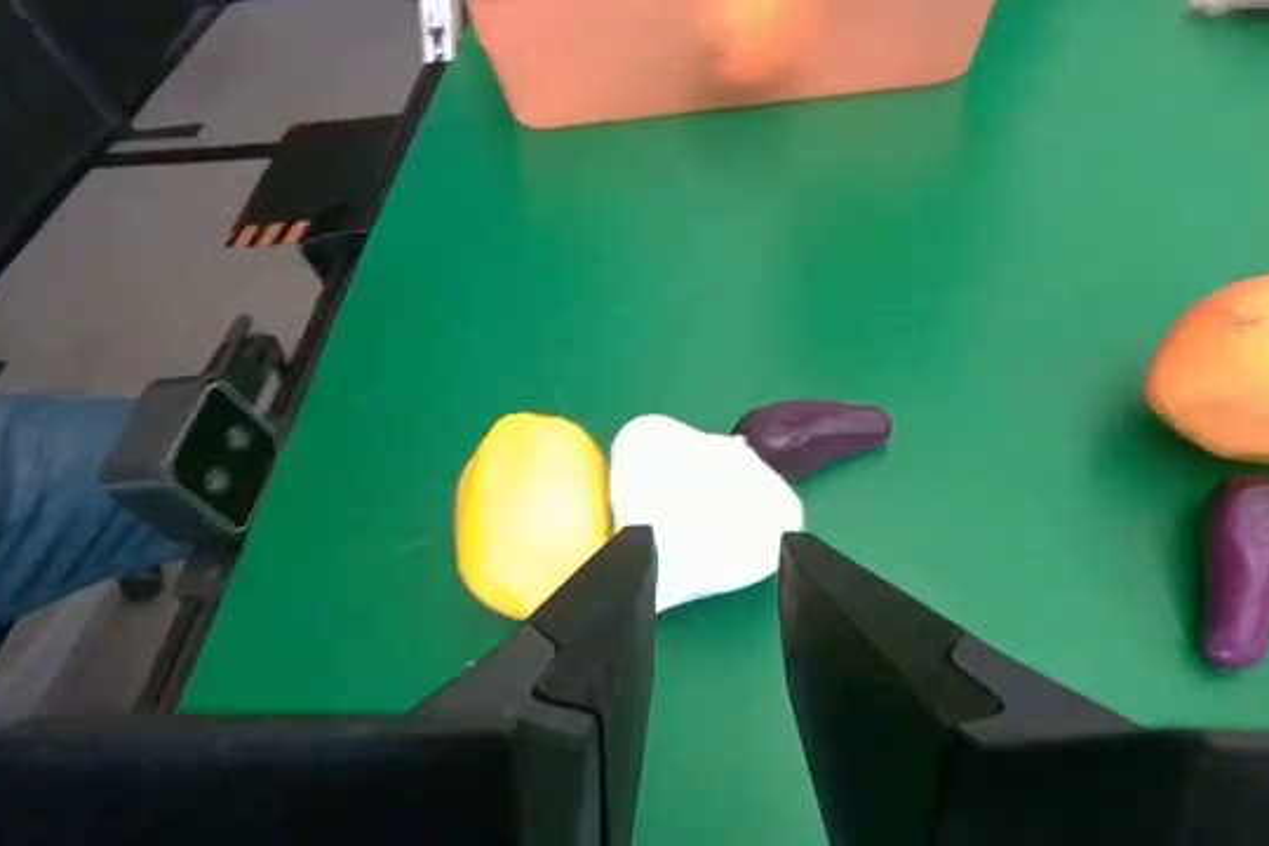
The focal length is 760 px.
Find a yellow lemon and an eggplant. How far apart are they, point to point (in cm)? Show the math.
Yellow lemon: pixel (532, 492), depth ~ 21.7 cm
Eggplant: pixel (1263, 529), depth ~ 21.0 cm
Gap across the image ~ 20.5 cm
Depth gap = 21.7 - 21.0 = 0.7 cm
Total distance = sqrt(gap across the image**2 + depth gap**2) = sqrt(20.5**2 + 0.7**2) = 20.5 cm
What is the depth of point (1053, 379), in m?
0.272
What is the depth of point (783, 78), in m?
0.377
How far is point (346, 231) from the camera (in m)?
0.373
